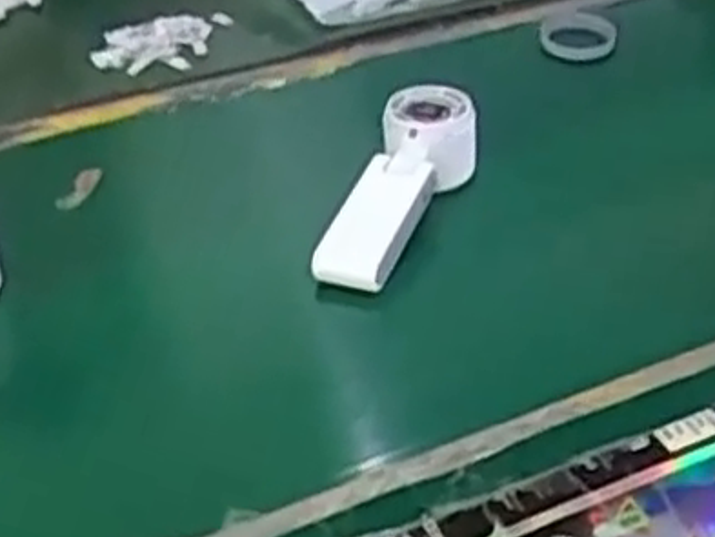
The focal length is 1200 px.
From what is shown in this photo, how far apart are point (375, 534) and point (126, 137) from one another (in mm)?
443

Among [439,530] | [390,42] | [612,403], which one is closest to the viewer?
[439,530]

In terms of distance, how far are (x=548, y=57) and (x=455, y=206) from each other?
17.0 cm

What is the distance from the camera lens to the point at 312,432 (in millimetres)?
997

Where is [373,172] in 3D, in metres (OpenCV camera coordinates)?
(0.010, -0.059, 0.743)

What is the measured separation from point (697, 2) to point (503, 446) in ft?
1.792

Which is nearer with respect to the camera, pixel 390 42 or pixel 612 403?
pixel 612 403

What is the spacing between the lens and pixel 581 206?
87.9 cm

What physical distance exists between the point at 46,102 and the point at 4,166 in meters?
0.060

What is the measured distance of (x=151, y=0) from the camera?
102.9 centimetres

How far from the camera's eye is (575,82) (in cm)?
86.9

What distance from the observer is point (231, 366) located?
965 mm

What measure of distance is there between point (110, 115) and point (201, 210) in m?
0.092

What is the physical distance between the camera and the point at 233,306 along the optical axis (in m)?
0.936

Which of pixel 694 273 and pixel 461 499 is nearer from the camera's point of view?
pixel 461 499

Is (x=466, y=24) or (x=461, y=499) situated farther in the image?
(x=466, y=24)

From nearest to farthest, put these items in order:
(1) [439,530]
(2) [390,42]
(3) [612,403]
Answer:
(1) [439,530]
(3) [612,403]
(2) [390,42]

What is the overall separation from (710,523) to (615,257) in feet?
1.521

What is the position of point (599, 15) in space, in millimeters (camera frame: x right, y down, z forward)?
(194, -203, 943)

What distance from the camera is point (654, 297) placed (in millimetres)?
1045

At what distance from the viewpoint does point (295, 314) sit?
0.946 metres

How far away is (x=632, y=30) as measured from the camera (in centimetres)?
92.8

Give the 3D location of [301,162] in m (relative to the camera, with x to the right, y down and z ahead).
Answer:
(-0.039, -0.076, 0.873)
